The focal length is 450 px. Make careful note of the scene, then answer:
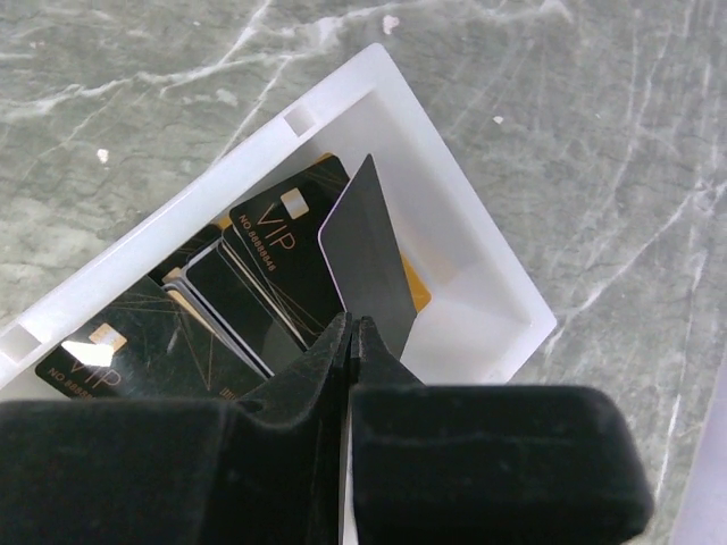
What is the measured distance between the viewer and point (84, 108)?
0.556ft

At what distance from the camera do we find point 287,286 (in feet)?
0.613

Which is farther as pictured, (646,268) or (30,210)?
(646,268)

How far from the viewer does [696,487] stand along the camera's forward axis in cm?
36.0

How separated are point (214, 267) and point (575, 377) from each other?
0.772ft

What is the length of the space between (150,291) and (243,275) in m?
0.035

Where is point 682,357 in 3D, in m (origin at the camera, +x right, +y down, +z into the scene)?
(0.232, 0.066, 0.330)

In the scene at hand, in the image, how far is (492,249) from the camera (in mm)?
160

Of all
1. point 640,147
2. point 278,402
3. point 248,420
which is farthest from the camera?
point 640,147

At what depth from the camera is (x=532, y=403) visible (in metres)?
0.033

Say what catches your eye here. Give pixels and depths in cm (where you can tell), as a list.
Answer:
- dark card [366, 250]: 17.3 cm
- white tray [453, 239]

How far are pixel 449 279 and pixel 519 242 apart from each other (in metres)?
0.069

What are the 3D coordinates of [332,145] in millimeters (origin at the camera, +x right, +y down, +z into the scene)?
(-17, -53, 193)

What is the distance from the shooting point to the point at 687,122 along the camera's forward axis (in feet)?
0.998

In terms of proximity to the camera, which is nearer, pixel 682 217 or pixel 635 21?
pixel 635 21

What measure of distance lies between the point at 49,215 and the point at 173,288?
0.054 m

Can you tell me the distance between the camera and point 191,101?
184 millimetres

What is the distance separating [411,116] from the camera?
139mm
